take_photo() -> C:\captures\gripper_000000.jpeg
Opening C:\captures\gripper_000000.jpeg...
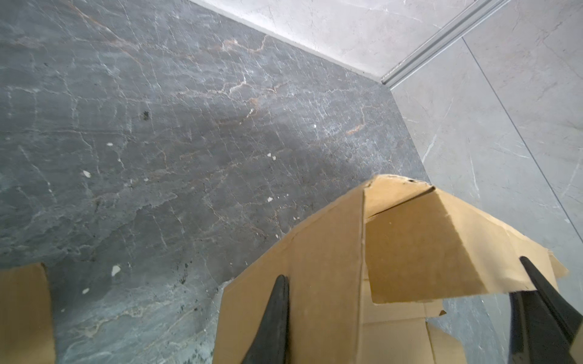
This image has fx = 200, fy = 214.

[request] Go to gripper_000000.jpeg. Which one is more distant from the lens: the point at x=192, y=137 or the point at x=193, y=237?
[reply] The farther one is the point at x=192, y=137.
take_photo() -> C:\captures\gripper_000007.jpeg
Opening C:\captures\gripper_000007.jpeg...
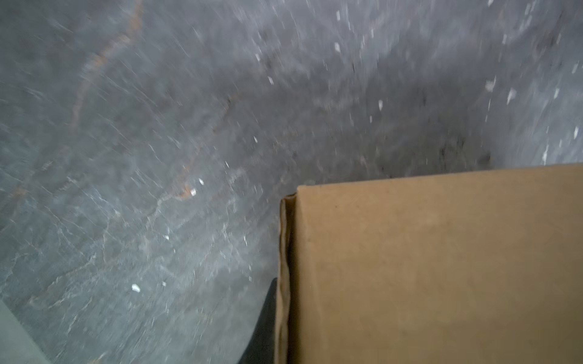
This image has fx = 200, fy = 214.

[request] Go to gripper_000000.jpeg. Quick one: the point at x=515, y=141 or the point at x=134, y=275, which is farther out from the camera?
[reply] It would be the point at x=515, y=141.
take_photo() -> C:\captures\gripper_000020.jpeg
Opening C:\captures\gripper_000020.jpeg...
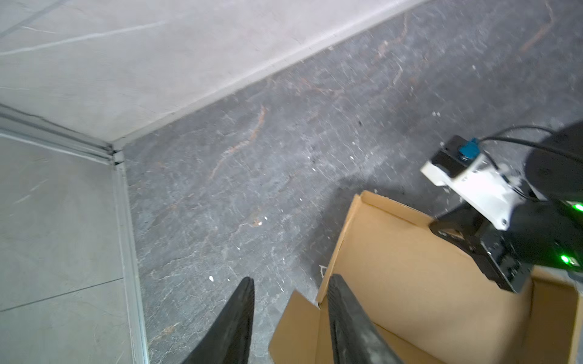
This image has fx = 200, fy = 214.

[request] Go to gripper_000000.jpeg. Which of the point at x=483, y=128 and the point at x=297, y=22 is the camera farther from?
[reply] It's the point at x=483, y=128.
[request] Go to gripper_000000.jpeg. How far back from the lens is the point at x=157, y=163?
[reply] Looks like 7.1 in.
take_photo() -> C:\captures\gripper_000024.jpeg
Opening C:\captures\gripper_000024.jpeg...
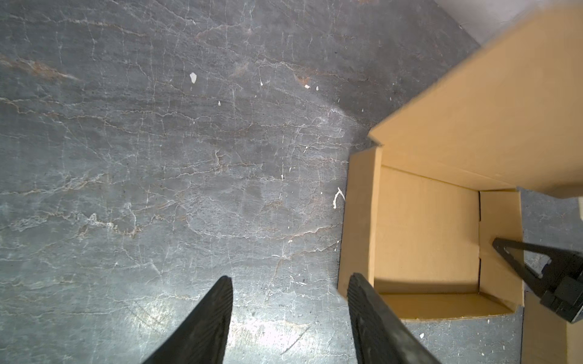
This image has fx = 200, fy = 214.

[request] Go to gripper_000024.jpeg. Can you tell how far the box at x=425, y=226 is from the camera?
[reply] Maybe 11.7 in.
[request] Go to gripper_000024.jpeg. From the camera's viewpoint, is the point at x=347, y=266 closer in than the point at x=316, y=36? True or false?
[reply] True
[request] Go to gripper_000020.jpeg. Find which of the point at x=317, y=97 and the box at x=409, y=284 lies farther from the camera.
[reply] My answer is the point at x=317, y=97.
